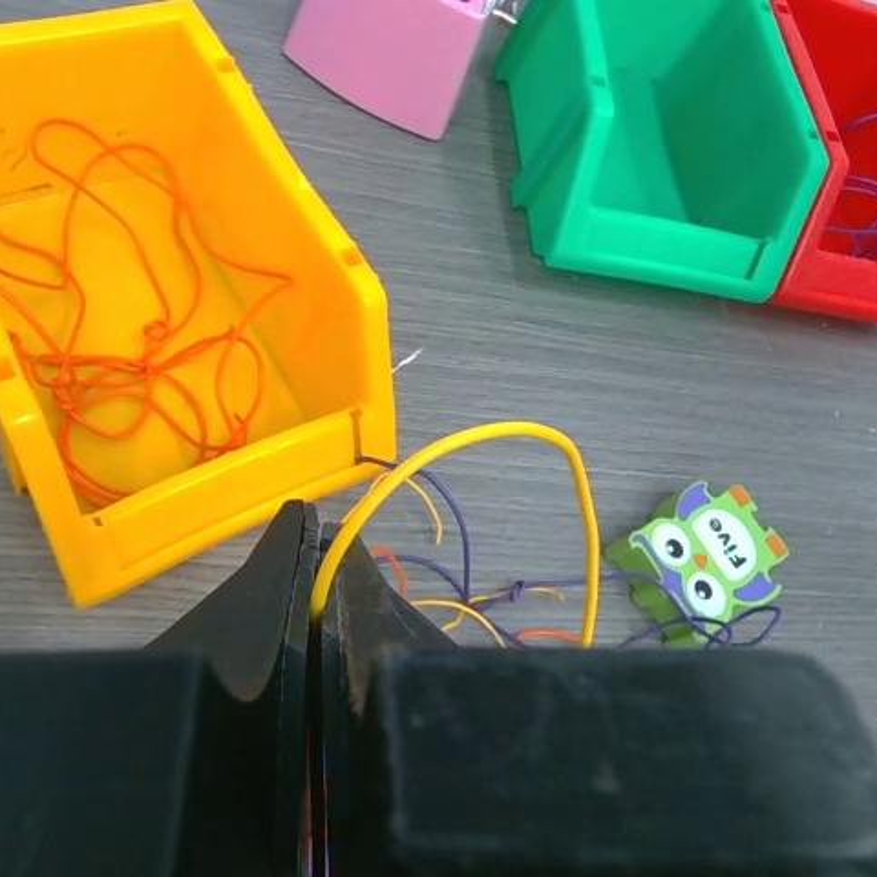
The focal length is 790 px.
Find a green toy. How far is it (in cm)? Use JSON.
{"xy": [697, 558], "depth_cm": 31.5}
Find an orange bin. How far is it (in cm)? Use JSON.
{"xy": [126, 73], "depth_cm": 28.7}
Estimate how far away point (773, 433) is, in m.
0.38
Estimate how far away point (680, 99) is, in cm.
44.5
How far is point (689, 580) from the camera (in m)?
0.31
